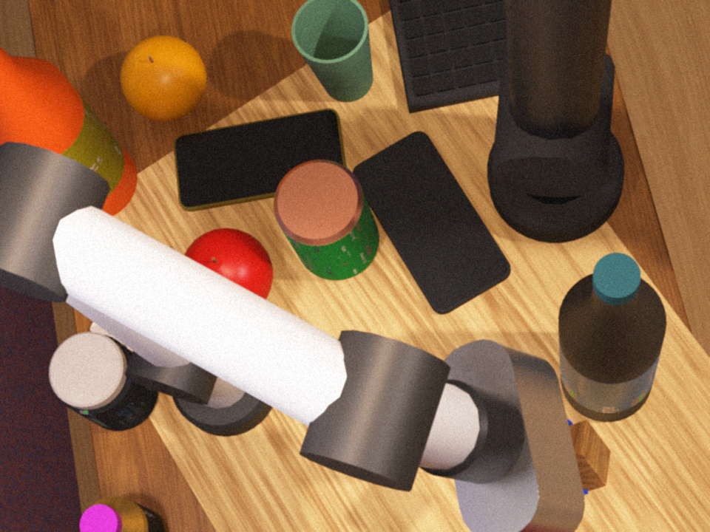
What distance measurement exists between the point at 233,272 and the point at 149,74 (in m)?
0.203

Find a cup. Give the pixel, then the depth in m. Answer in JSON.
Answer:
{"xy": [335, 40], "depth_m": 1.271}

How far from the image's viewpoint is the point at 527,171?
1088 mm

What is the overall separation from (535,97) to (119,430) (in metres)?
0.478

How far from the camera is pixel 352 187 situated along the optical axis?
1.148 m

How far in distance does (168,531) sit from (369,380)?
0.480 meters

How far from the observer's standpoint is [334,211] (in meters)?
1.145

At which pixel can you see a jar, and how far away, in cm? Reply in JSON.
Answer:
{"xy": [100, 382], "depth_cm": 114.0}

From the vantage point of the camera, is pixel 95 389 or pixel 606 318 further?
pixel 95 389

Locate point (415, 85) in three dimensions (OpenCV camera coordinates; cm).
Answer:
(5.4, -16.2, 126.8)

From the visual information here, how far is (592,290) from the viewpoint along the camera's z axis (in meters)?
0.945

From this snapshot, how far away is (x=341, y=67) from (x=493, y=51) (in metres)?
0.153

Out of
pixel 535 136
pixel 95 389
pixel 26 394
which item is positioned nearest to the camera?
pixel 535 136

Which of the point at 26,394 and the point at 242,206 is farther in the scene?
the point at 26,394

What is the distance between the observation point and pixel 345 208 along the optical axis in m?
1.144

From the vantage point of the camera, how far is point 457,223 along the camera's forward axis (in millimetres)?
1234

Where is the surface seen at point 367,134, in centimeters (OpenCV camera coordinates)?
(1.2, -11.8, 127.9)

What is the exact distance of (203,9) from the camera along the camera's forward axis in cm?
134.1

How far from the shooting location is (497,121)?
1.109m
